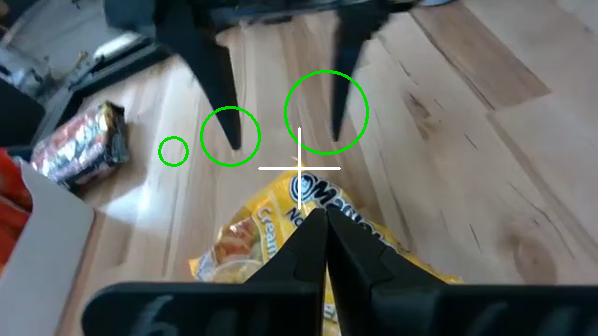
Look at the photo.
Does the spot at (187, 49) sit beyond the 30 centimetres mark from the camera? no
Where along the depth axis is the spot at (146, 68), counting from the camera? 48.2 centimetres
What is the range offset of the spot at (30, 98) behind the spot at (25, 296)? 264.3 centimetres
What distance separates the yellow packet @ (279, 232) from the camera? 18.8 centimetres
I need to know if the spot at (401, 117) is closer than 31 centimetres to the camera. yes
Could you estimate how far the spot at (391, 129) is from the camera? 23.7 centimetres
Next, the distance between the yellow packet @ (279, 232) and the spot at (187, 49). 12.0 centimetres
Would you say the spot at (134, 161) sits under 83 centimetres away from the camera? yes
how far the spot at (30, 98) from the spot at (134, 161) 355.5 centimetres
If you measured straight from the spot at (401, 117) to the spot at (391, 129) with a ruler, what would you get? 1.4 centimetres
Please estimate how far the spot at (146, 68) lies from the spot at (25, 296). 36.2 centimetres
